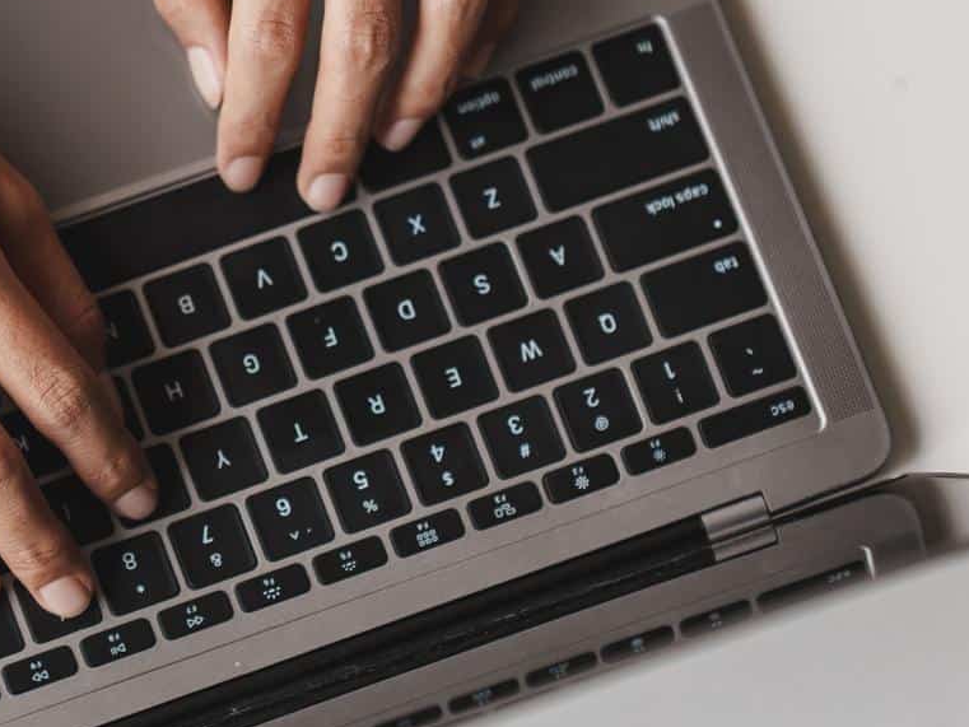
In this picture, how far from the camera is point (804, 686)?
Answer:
38.0 cm.
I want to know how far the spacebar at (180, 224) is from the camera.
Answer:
46.8 cm.
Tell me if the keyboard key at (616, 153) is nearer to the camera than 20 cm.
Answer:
No.
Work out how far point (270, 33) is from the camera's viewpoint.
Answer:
45.3 cm.
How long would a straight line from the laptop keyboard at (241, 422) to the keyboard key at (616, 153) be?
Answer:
10.7 cm.
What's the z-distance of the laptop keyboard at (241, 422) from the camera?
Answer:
46.4 cm.
